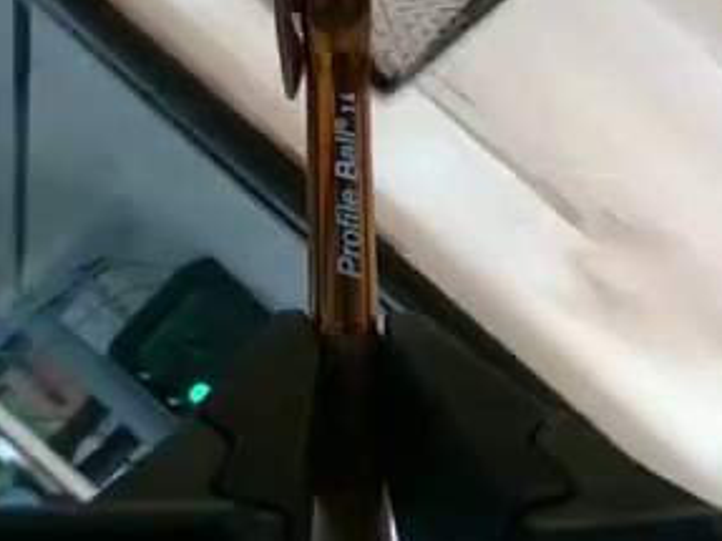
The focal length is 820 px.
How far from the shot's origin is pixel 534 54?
24.7cm

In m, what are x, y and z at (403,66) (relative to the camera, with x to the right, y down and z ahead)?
(0.015, -0.071, 0.283)

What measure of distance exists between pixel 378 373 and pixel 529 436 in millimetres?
25

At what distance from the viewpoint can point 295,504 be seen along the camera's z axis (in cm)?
6.3

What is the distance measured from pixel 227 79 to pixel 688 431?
0.242m

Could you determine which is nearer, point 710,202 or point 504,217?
point 710,202

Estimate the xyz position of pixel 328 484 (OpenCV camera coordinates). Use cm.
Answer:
(-0.4, 2.3, 9.2)

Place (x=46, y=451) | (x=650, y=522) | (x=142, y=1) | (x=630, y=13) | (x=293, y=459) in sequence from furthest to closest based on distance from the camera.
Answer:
(x=46, y=451), (x=142, y=1), (x=630, y=13), (x=293, y=459), (x=650, y=522)

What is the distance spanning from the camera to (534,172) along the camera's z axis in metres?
0.285

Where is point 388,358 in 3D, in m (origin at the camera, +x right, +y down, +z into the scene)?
(0.003, 0.010, 0.093)

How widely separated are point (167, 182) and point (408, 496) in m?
2.559

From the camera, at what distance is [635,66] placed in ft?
0.755

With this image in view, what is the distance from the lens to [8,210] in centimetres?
367.1

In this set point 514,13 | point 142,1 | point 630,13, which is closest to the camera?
point 630,13

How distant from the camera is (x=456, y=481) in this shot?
0.071 metres

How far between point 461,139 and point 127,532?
0.269 metres

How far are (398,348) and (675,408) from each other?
0.281 m

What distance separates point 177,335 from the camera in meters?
2.572

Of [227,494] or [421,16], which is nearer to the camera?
[227,494]

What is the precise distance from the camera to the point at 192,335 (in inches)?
101.99

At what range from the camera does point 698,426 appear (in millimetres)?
343

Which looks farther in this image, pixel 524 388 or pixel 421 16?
pixel 524 388

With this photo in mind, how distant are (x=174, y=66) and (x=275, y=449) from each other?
1.060ft
